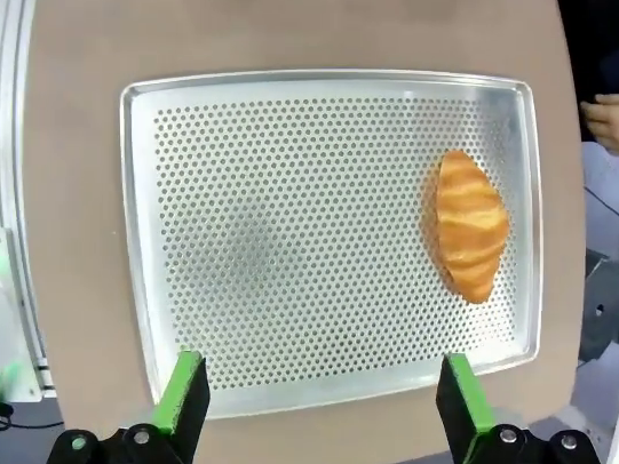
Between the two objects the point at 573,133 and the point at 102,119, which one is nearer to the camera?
the point at 102,119

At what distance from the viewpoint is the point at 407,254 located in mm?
383

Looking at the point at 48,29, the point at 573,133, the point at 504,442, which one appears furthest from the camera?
the point at 573,133

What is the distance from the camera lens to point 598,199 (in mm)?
1454

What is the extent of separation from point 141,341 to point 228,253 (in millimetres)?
117

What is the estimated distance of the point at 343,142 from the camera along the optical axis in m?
0.37

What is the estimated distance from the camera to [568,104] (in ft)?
1.33

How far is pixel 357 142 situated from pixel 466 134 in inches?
4.49

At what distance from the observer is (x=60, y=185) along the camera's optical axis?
0.33 meters

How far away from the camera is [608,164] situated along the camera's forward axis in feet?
4.78

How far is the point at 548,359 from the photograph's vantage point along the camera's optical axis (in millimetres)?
424

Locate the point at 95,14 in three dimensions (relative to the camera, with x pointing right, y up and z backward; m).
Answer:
(-0.207, 0.211, -0.324)

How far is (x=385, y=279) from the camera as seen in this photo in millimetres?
381

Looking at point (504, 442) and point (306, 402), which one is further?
point (306, 402)

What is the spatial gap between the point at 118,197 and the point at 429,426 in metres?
0.39

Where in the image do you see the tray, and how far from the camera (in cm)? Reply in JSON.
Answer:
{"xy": [288, 226], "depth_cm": 36.4}

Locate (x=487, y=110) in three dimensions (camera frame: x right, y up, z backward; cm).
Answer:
(18.2, 12.7, -38.7)

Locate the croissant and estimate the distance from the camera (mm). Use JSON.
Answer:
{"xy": [470, 224], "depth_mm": 342}

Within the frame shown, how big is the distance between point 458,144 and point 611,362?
1809 millimetres
